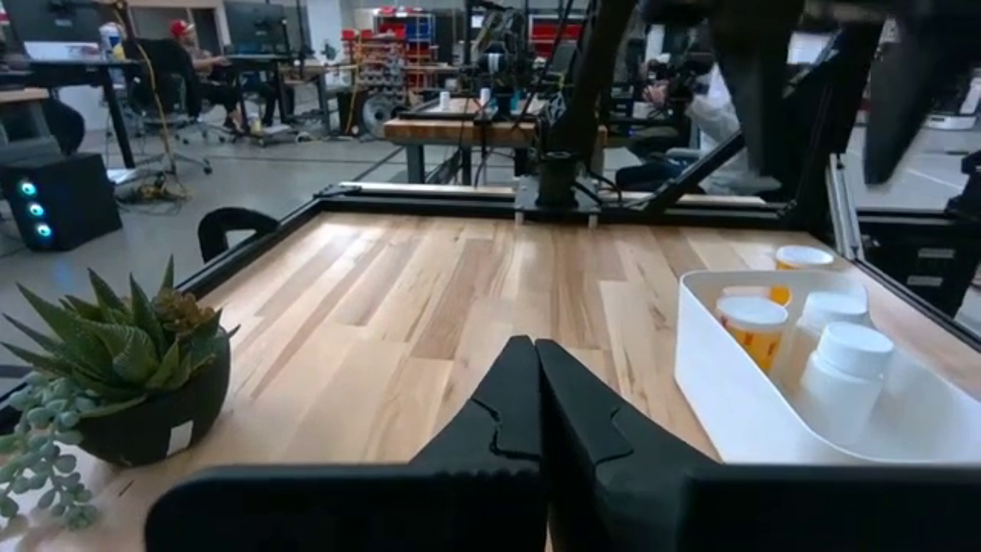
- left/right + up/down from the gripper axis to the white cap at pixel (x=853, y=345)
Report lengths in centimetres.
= 20.7 right, 8.4 down
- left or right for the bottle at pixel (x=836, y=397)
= right
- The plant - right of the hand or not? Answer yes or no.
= No
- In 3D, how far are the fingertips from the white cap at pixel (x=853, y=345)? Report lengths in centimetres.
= 28.1
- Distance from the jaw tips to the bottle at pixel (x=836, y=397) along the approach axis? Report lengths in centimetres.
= 16.8
